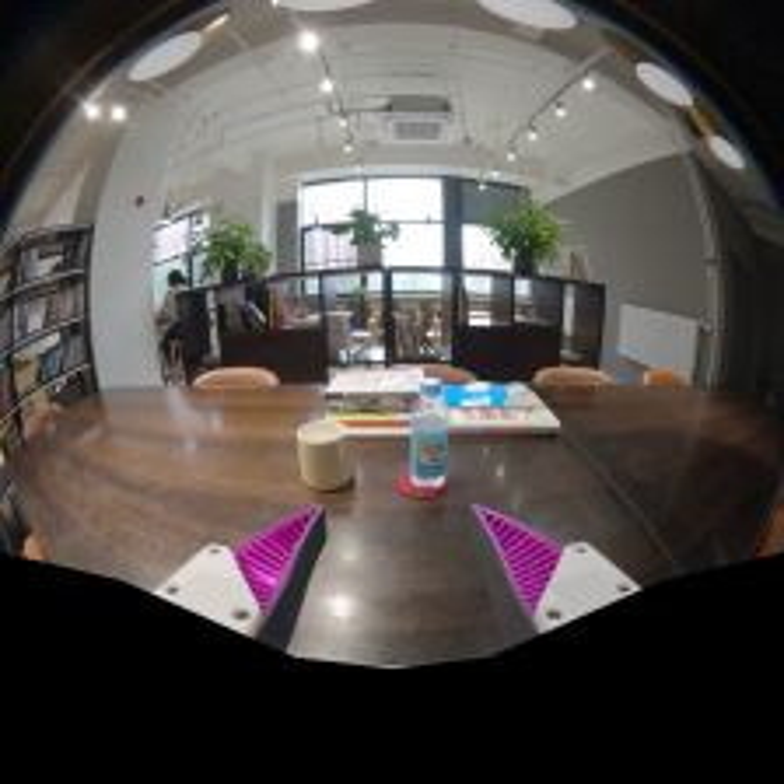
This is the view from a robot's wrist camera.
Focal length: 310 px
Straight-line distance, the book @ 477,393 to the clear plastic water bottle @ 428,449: 403 mm.
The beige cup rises 88 mm from the tabletop.
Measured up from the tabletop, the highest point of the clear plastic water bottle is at 160 mm.
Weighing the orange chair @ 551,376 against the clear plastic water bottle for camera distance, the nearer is the clear plastic water bottle.
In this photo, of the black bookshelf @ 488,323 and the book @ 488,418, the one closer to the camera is the book.
